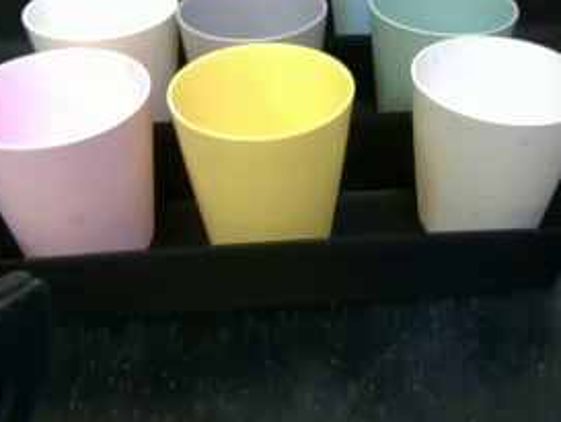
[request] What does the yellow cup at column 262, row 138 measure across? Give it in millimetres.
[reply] I'd put it at 63 millimetres.
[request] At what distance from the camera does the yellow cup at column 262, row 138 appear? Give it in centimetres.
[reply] 23.2 centimetres from the camera.
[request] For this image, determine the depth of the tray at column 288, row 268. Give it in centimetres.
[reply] Around 26.7 centimetres.
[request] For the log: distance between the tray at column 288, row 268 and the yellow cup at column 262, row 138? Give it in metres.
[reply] Looks like 0.063 metres.
